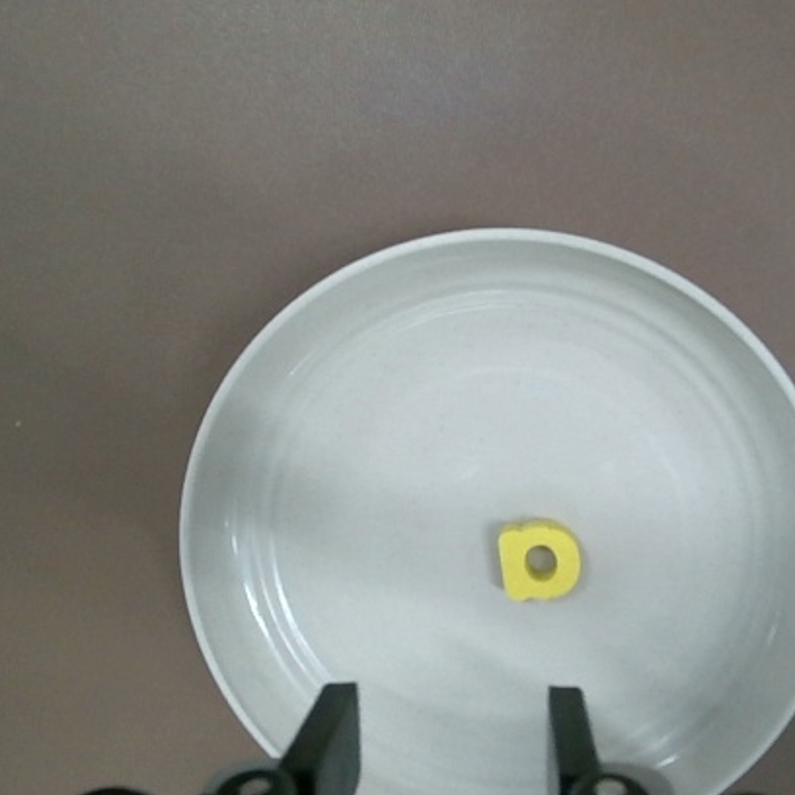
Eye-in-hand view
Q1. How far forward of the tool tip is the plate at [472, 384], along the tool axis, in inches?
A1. 3.1

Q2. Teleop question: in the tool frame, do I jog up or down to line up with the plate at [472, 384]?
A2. up

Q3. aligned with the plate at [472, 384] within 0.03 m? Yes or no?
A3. No.

